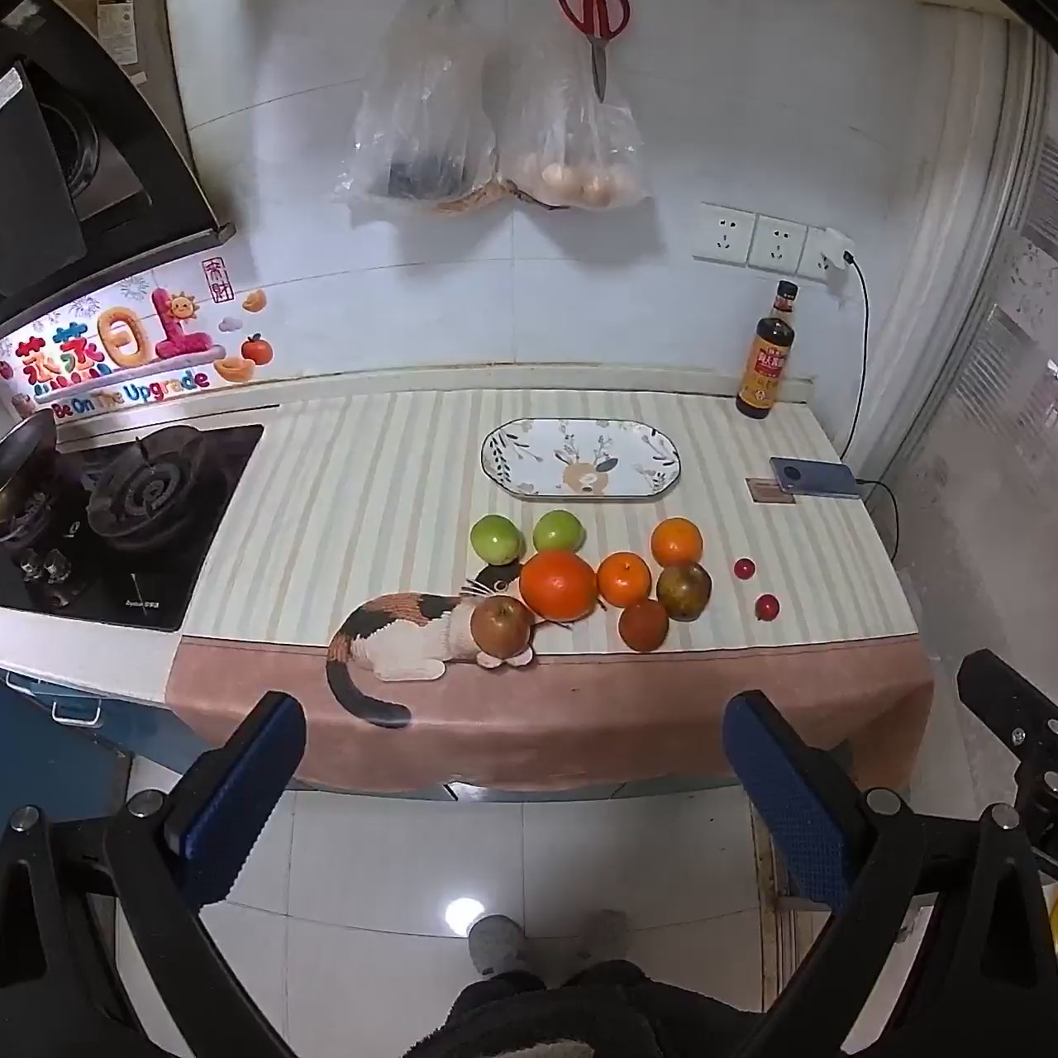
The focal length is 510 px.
(1) If the length of the brownish apple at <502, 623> is found by multiplying the length of the patterned plate at <543, 455> by some factor, would a factor bigger than 1 be wrong?
Solution: yes
(2) If a camera held a short fixed distance away must tile images to capture a whole object, which of the brownish apple or the patterned plate at <543, 455> would need more tiles?
Solution: the patterned plate
